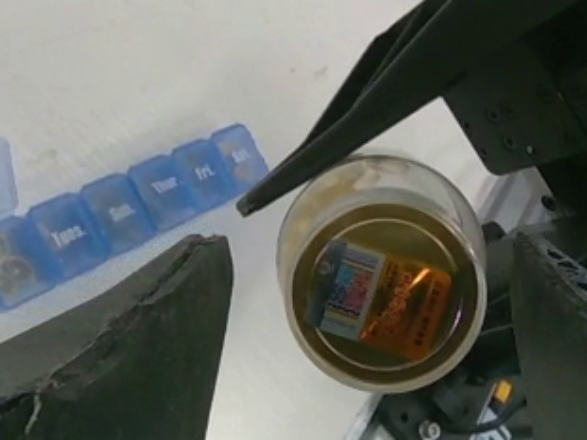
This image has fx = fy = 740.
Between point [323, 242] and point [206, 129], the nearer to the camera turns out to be point [323, 242].
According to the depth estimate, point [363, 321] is 14.7 cm from the camera.
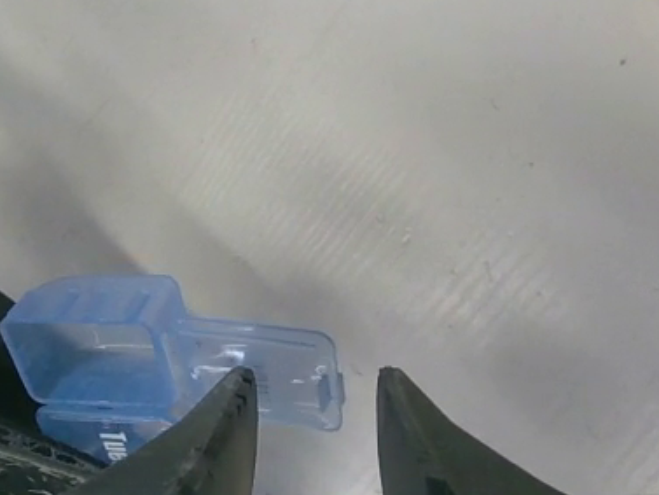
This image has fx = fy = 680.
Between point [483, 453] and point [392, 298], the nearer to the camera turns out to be point [483, 453].
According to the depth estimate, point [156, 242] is 27.4 cm from the camera.
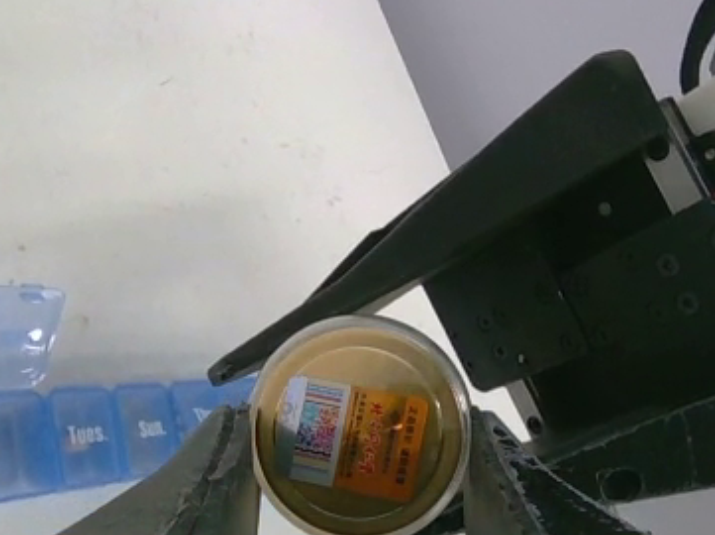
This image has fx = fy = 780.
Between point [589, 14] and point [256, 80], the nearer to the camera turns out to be point [256, 80].
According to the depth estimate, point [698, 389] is 18.2 cm from the camera.
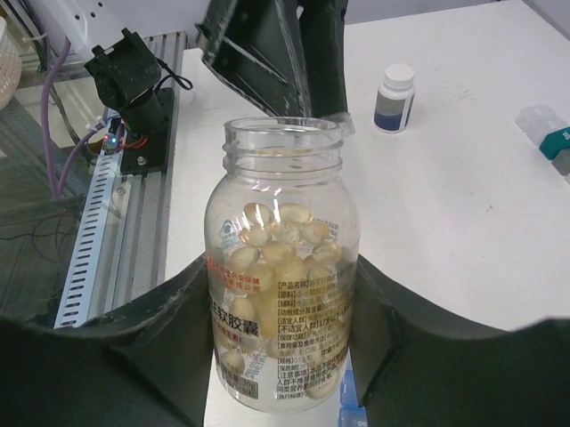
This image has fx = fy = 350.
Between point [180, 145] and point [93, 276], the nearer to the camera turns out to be point [93, 276].
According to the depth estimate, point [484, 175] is 45.8 cm from the camera.
